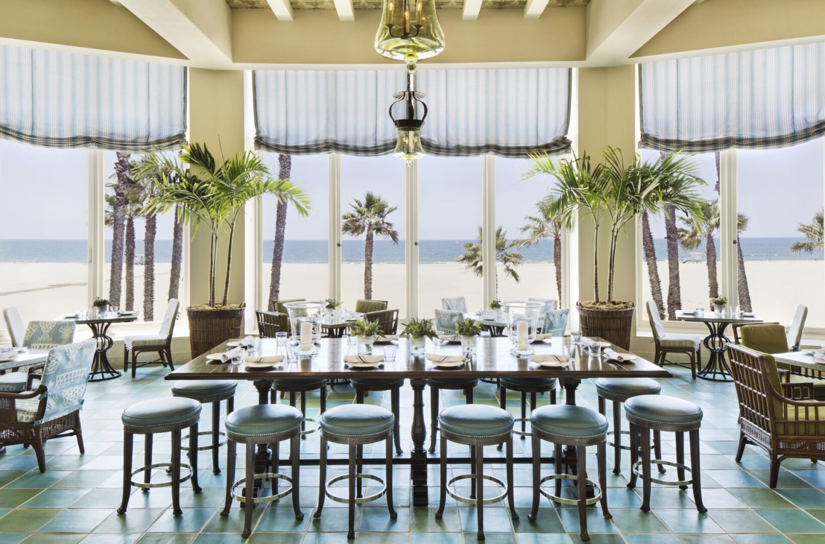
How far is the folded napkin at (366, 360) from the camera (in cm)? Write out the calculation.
Edge pixels: (343, 360), (384, 360)
Physical size ≈ 22.2 cm
Apparent size = 384 − 343 = 41 px
Focal length ≈ 530 px
Depth = focal length × physical size / apparent size = 530 × 22.2 / 41 = 287.0 cm
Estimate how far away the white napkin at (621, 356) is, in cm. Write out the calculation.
Edge pixels: (602, 352), (635, 360)
Physical size ≈ 18.8 cm
Apparent size = √((635 − 602)² + (360 − 352)²) = 34 px
Depth = focal length × physical size / apparent size = 530 × 18.8 / 34 = 293.1 cm
